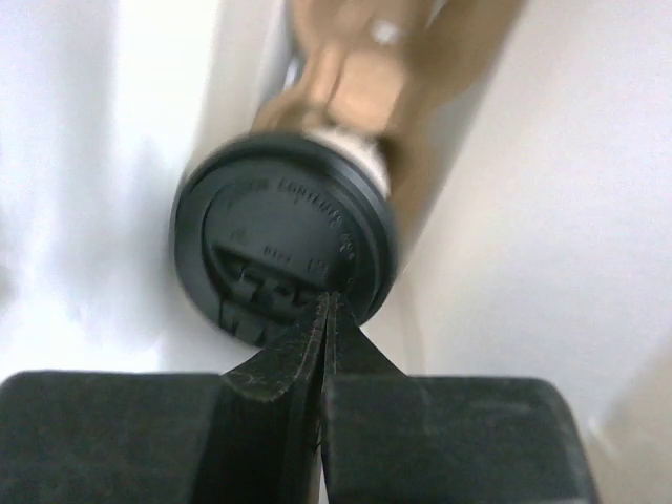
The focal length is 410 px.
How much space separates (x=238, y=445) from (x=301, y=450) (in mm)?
25

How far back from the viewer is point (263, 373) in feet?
0.254

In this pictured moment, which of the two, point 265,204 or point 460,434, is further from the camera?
point 265,204

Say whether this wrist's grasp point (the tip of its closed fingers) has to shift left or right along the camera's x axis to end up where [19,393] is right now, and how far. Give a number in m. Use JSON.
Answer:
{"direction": "left", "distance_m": 0.021}

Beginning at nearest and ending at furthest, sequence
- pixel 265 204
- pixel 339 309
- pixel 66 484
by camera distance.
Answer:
pixel 66 484, pixel 339 309, pixel 265 204

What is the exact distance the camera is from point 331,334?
0.336 ft

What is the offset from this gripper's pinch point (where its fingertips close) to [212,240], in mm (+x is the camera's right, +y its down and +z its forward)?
(-43, -22, 2)

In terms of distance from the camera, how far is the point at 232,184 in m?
0.141

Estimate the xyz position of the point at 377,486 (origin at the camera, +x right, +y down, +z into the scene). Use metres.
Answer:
(0.002, 0.017, 0.029)

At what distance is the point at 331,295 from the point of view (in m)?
0.141

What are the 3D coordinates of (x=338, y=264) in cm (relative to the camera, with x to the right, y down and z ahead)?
(-0.2, 0.5, 14.9)

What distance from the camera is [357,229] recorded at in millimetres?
143

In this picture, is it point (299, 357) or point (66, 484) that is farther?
point (299, 357)

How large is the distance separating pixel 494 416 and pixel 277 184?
119 millimetres

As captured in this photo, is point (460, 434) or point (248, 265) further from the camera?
point (248, 265)

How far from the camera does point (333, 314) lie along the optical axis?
0.389 ft

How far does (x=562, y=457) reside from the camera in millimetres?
30

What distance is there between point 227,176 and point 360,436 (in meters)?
0.122

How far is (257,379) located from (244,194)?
83 mm

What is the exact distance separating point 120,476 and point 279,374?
4.9cm

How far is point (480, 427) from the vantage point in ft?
0.103

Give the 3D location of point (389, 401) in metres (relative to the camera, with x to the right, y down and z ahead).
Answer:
(0.004, 0.012, 0.033)

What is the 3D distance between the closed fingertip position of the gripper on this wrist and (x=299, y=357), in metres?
0.062

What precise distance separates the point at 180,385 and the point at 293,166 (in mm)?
111

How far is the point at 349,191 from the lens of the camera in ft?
0.456

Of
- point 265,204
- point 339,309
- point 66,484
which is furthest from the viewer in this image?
point 265,204
